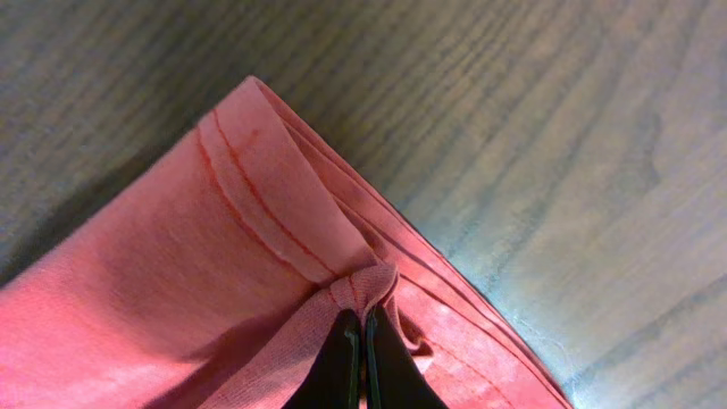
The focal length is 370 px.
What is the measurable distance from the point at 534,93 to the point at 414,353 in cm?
9.0

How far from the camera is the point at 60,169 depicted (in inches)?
3.98

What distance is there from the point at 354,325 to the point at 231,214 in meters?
0.05

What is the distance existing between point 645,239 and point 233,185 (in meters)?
0.13

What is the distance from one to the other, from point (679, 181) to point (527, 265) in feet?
0.19

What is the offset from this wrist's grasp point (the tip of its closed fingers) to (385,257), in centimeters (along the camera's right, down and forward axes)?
(0.8, -1.8, 1.6)

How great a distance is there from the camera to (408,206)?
0.371 feet

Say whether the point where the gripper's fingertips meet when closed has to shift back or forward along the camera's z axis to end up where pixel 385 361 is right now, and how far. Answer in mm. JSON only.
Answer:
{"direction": "back", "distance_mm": 27}

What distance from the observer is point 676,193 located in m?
0.12

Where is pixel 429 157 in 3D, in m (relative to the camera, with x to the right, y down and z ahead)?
(0.021, -0.014, 0.112)

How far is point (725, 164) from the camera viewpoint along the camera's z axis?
4.82 inches

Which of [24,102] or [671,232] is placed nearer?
[24,102]

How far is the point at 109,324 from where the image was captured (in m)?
0.10

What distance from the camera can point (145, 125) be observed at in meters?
0.10

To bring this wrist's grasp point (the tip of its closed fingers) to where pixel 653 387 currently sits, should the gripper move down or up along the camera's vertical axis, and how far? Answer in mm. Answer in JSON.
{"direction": "down", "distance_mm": 32}

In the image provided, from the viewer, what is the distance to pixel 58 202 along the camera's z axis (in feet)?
0.34

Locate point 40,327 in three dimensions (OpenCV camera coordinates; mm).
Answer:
(-91, 35, 104)

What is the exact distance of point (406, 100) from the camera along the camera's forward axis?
0.11 metres

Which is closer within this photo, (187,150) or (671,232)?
(187,150)

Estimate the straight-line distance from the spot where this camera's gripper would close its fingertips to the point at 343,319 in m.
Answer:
0.01

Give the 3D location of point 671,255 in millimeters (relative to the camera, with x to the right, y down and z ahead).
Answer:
(107, 18, 125)

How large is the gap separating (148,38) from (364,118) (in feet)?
0.20

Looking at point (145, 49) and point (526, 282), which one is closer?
point (145, 49)

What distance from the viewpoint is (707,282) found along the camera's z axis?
0.13m
